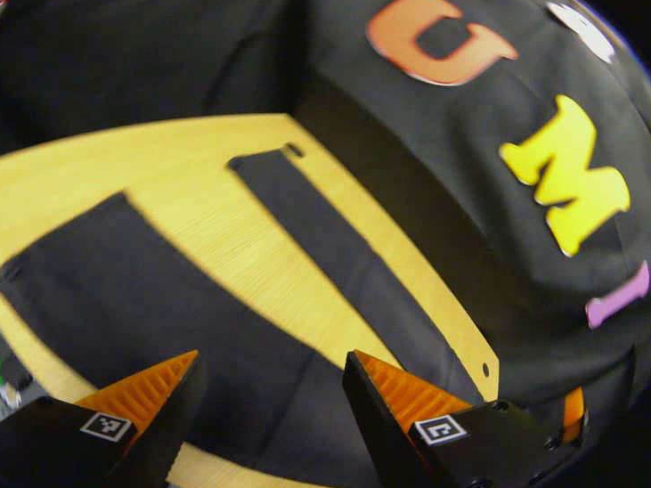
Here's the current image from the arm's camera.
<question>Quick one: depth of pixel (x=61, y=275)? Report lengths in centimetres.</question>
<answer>15.1cm</answer>
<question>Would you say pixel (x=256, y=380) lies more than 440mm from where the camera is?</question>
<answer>no</answer>
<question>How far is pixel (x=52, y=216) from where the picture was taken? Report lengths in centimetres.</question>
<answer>16.5cm</answer>
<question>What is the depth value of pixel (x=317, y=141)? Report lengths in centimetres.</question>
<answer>72.1cm</answer>
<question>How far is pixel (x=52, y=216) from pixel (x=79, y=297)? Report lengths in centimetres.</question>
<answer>9.5cm</answer>
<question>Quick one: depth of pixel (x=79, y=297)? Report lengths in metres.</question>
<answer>0.155m</answer>
